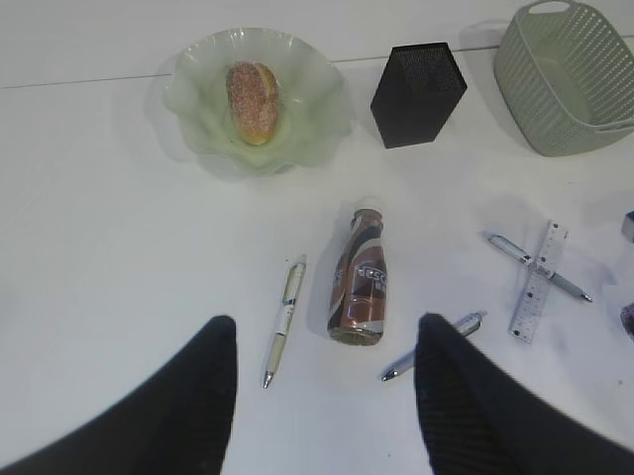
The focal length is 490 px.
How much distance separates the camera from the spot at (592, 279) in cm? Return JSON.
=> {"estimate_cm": 60.3}
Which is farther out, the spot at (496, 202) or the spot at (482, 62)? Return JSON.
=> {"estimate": "spot at (482, 62)"}
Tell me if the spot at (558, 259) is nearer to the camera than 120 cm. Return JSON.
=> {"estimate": true}
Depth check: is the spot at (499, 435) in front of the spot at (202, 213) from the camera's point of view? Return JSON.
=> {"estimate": true}
